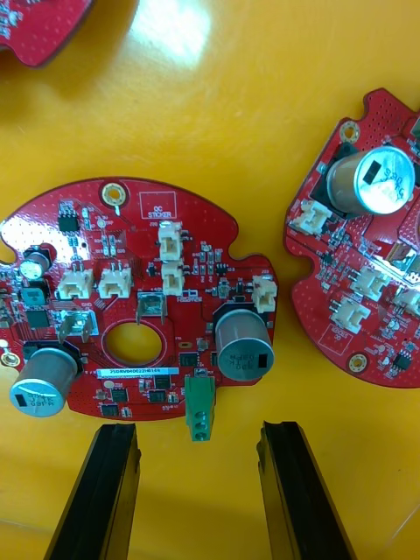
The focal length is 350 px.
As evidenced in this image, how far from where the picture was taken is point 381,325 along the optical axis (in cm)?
10.6

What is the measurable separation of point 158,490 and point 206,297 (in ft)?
0.316

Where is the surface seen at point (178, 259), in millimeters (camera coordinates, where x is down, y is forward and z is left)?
(-3, 96, 6)

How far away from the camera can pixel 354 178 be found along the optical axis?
0.262 feet

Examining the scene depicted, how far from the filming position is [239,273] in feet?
0.332

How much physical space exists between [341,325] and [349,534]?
0.394 feet

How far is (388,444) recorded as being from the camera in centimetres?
14.0

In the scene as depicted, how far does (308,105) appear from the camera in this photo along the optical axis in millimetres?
98

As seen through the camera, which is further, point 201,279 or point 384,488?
point 384,488

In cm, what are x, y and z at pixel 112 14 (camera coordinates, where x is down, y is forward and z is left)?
(-6.8, 9.0, 2.4)

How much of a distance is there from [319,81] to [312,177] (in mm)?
28

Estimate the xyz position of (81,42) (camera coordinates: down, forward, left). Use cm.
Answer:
(-6.2, 9.2, 3.2)

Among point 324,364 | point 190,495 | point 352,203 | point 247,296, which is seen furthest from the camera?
point 190,495

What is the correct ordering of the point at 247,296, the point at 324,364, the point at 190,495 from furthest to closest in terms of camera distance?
the point at 190,495 → the point at 324,364 → the point at 247,296

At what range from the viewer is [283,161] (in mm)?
103

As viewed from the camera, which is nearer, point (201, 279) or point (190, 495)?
point (201, 279)

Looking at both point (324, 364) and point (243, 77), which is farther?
point (324, 364)

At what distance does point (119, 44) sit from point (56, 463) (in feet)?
0.499

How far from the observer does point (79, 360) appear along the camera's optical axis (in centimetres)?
11.4

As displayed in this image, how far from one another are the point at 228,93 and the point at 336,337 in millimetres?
79

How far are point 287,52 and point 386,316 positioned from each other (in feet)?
0.271

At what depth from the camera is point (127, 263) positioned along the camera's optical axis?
99 mm

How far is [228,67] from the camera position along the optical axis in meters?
0.094
